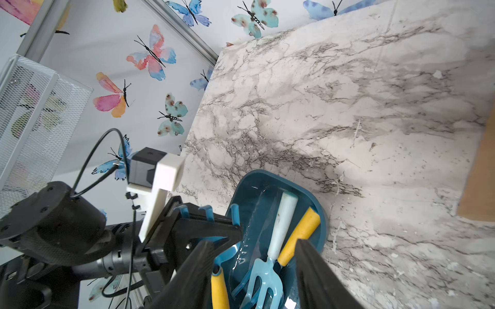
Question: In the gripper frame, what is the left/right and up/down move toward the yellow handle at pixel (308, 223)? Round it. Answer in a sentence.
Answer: The sideways and vertical offset from the gripper's axis to the yellow handle at pixel (308, 223) is 0.08 metres right and 0.11 metres down.

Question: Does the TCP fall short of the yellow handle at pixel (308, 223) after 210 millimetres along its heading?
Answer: nope

